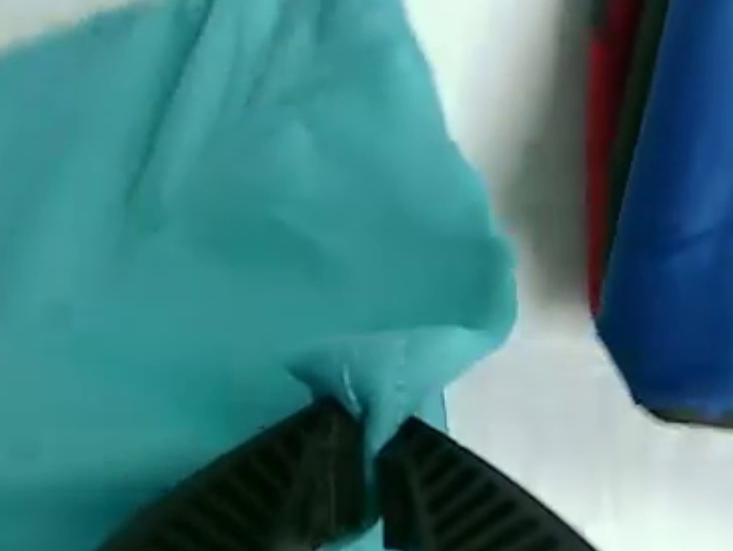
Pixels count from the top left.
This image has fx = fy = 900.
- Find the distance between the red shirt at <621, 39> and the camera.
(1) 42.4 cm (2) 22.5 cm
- (2) 22.5 cm
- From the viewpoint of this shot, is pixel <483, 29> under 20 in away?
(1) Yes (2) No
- (1) Yes
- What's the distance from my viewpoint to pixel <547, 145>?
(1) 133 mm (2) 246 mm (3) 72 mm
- (2) 246 mm
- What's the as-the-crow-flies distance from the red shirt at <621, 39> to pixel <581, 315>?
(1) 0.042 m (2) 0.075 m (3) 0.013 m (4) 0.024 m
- (2) 0.075 m
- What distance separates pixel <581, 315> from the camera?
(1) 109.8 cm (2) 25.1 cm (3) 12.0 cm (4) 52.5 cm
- (2) 25.1 cm
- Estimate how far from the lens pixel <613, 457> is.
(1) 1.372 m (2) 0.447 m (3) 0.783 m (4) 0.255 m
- (4) 0.255 m
